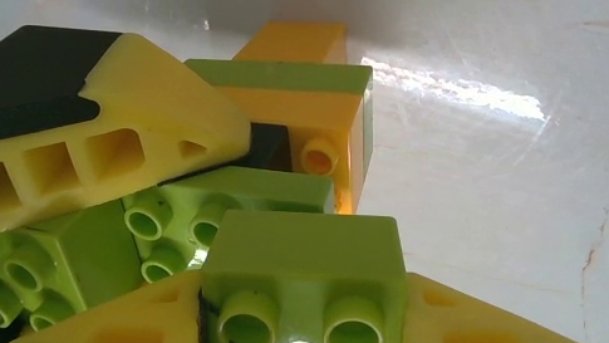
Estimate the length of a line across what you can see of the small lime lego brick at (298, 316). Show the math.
Physical size ≈ 3.0 cm
Edges: (205, 316), (402, 316)
Size in pixels = 402 - 205 = 197 px
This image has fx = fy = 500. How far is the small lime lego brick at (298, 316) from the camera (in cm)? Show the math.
Depth = focal length × physical size / size in pixels = 500 × 3.0 / 197 = 7.6 cm
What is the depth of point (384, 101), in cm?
20.0
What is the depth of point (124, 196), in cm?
10.8
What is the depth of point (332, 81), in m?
0.14
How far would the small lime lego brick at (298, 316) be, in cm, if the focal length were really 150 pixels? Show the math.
Depth = focal length × physical size / size in pixels = 150 × 3.0 / 197 = 2.3 cm
